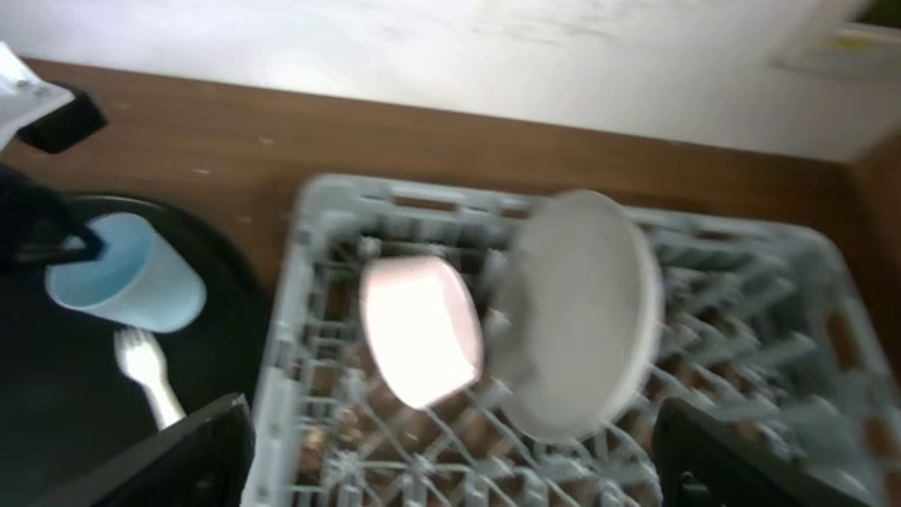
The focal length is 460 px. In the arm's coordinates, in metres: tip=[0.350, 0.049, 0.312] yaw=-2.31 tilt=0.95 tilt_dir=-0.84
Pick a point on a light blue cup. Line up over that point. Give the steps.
Light blue cup: at (135, 288)
Going straight down, the gripper lands at: (394, 486)
Error right in the picture ≈ -0.197 m
Error up in the picture ≈ 0.121 m
Picture right, in the arm's axes = (cos(yaw), sin(yaw)) = (cos(-2.31), sin(-2.31)) = (-0.674, -0.739)
Picture up, in the arm's axes = (-sin(yaw), cos(yaw)) = (0.739, -0.674)
Move = error right · picture right + error up · picture up = -0.197 · (-0.674, -0.739) + 0.121 · (0.739, -0.674) = (0.222, 0.064) m
Goal = tip + move = (0.350, 0.049) + (0.222, 0.064) = (0.572, 0.113) m
Length of the move = √(0.222² + 0.064²) = 0.231 m
Lined up before the move (within 0.02 m)? 0.231 ≥ 0.02, so no
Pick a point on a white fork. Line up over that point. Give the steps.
White fork: at (138, 354)
Going straight down, the gripper lands at: (394, 486)
Error right in the picture ≈ -0.219 m
Error up in the picture ≈ 0.094 m
Picture right, in the arm's axes = (cos(yaw), sin(yaw)) = (cos(-2.31), sin(-2.31)) = (-0.674, -0.739)
Picture up, in the arm's axes = (-sin(yaw), cos(yaw)) = (0.739, -0.674)
Move = error right · picture right + error up · picture up = -0.219 · (-0.674, -0.739) + 0.094 · (0.739, -0.674) = (0.217, 0.098) m
Goal = tip + move = (0.350, 0.049) + (0.217, 0.098) = (0.567, 0.147) m
Length of the move = √(0.217² + 0.098²) = 0.238 m
Lined up before the move (within 0.02 m)? 0.238 ≥ 0.02, so no
